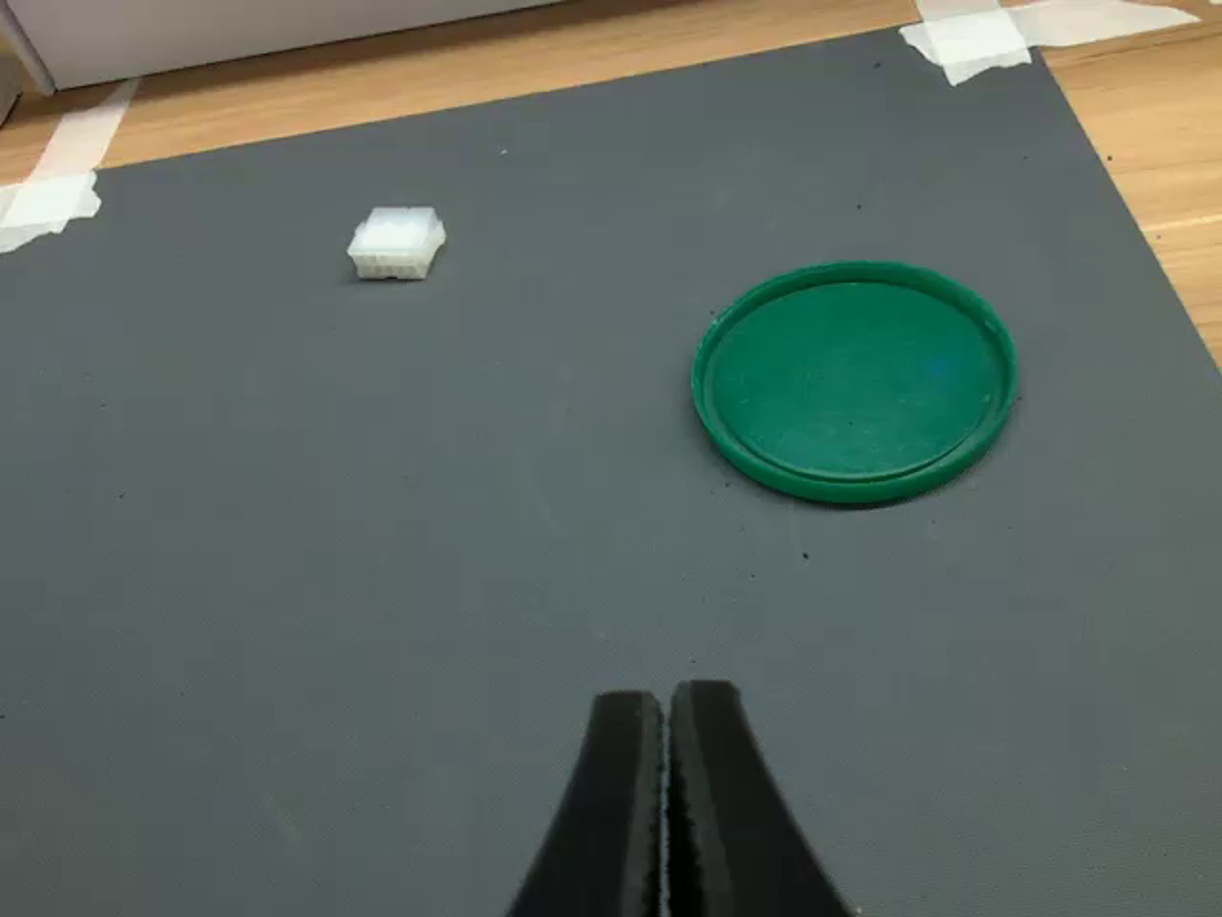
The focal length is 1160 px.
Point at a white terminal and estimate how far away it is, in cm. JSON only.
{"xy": [396, 243], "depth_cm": 39.0}
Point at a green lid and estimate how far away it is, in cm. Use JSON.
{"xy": [854, 381], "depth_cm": 31.7}
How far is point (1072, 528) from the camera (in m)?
0.28
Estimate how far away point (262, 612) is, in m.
0.31
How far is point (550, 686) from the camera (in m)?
0.28
